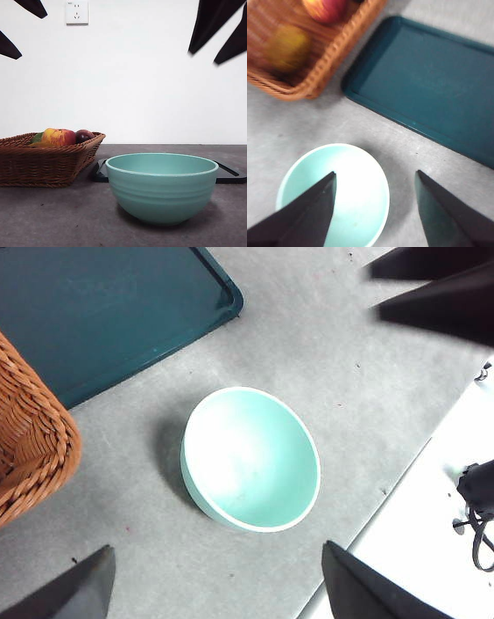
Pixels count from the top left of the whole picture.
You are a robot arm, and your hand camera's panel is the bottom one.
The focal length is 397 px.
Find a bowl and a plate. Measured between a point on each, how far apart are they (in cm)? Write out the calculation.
Bowl: pixel (251, 459), depth ≈ 37.6 cm
Plate: pixel (81, 308), depth ≈ 35.1 cm
Difference in the image plane ≈ 20.0 cm
Depth difference = 37.6 - 35.1 = 2.5 cm
Total distance = sqrt(difference in the image plane^2 + depth difference^2) = sqrt(20.0^2 + 2.5^2) = 20.2 cm
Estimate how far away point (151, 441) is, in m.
0.338
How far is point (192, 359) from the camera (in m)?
0.388
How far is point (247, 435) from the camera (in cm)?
37.9
